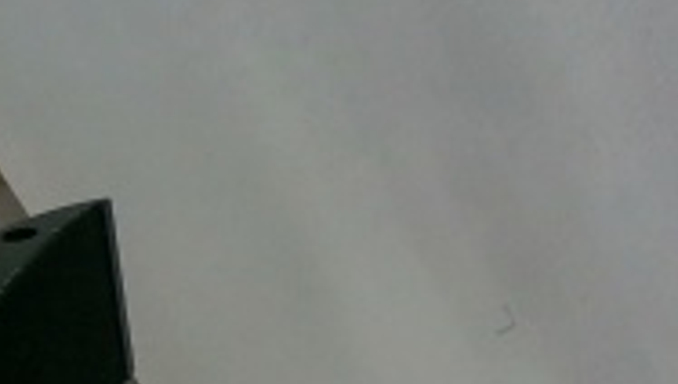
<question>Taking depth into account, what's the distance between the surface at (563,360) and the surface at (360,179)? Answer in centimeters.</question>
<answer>7.5</answer>
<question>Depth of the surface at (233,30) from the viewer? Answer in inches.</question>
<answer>7.9</answer>
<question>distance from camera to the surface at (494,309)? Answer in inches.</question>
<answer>8.3</answer>
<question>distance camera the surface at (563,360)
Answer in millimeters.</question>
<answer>212</answer>
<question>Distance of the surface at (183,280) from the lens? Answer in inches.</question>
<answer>8.6</answer>
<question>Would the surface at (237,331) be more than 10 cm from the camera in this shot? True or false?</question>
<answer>true</answer>
